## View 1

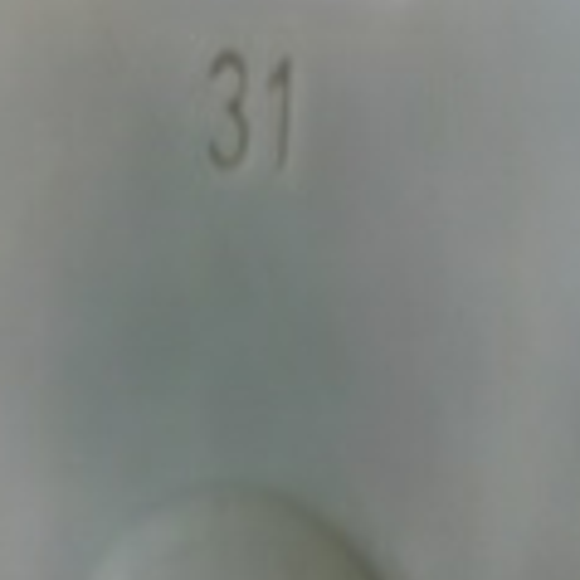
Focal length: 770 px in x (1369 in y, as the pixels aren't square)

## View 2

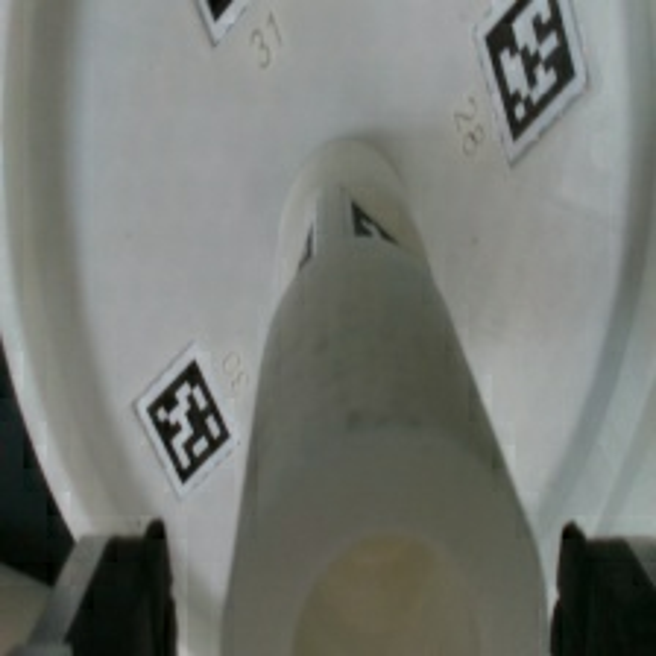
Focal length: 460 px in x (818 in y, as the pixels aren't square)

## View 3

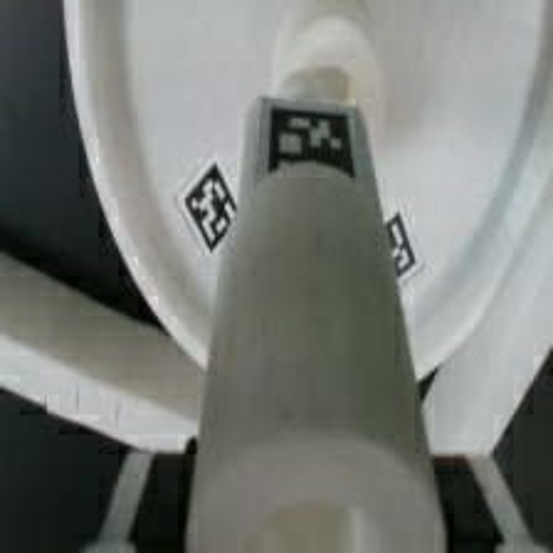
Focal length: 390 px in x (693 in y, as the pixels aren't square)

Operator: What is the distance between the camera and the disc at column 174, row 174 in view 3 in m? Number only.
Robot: 0.180
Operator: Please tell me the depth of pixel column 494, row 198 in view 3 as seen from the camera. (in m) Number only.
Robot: 0.180
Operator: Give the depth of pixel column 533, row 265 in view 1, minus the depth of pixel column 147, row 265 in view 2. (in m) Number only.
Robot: -0.064
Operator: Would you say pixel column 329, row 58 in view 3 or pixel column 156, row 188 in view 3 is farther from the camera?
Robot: pixel column 156, row 188 in view 3
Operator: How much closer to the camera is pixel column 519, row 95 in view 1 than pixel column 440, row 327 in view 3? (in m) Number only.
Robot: 0.125
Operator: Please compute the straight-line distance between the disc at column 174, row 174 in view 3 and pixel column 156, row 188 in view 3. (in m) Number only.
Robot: 0.010
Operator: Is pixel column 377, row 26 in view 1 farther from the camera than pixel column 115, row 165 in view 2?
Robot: No
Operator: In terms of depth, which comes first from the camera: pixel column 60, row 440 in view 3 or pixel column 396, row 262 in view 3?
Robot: pixel column 396, row 262 in view 3
